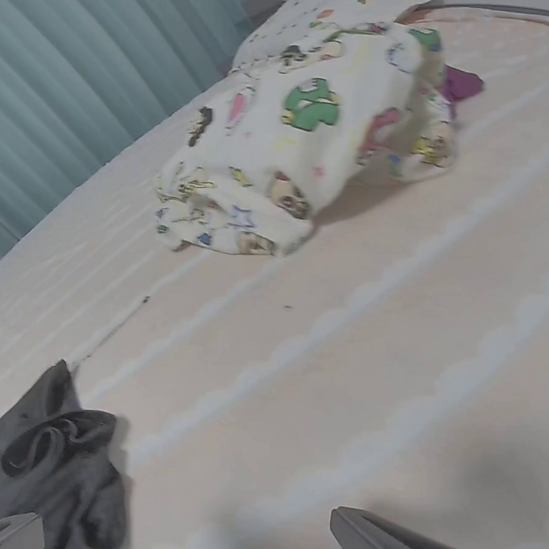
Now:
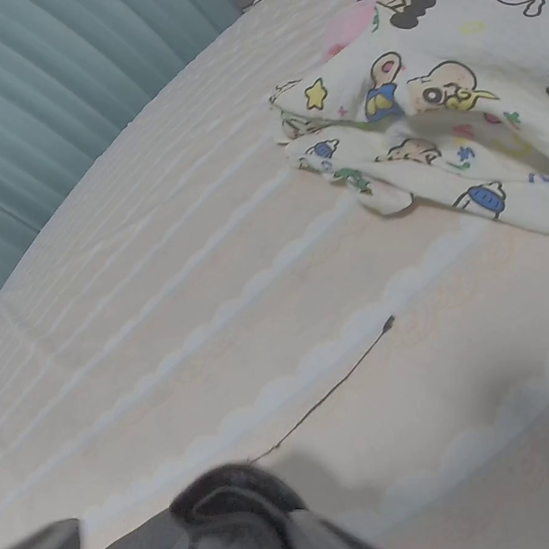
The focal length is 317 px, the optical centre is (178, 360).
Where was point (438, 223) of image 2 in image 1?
[192, 252]
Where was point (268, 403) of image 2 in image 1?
[93, 339]
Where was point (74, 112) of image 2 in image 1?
[66, 141]
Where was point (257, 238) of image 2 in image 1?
[122, 261]
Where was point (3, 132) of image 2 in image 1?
[3, 147]
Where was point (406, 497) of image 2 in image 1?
[124, 370]
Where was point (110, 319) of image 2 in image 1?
[43, 304]
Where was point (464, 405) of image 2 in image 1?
[158, 331]
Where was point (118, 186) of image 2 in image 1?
[78, 215]
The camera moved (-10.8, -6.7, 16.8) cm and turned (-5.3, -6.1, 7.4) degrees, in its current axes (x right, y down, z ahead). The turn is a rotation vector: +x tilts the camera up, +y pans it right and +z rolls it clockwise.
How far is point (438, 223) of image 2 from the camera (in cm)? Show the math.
Same point in image 1: (192, 252)
Lens distortion: too large to triangulate
Depth ≈ 13.1 cm
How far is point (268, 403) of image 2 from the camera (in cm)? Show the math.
Same point in image 1: (93, 339)
Lens distortion: small
Corrected for the turn = (93, 339) rotated by (5.3, 6.1, -7.4) degrees = (124, 319)
Shift in x = 124 - 268 = -144 px
Pixels from centre = 124 - 178 = -54 px
Depth = (focal length * move right - pixels from centre * move ahead) / shift = (317 * (-10.8) - (-54) * 16.8) / (-144) = (-3423.6 - (-907.2)) / (-144) = -2516.4 / (-144) = 17.5 cm
